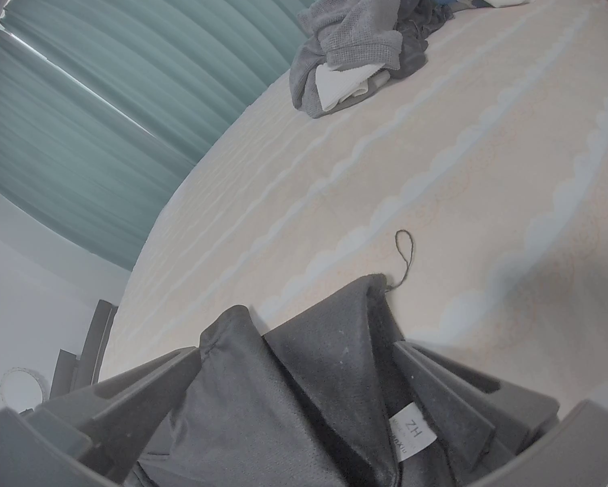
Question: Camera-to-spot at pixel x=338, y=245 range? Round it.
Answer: 0.15 metres

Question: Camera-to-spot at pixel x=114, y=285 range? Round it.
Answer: 1.75 metres

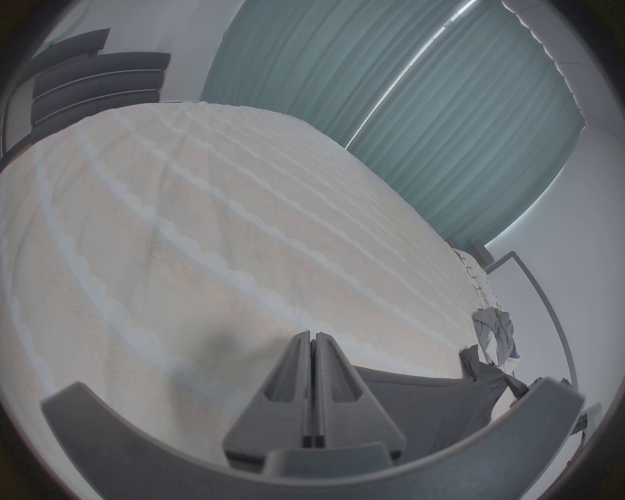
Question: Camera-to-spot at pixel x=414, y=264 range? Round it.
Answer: 0.38 metres

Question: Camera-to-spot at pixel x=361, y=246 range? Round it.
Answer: 0.28 metres

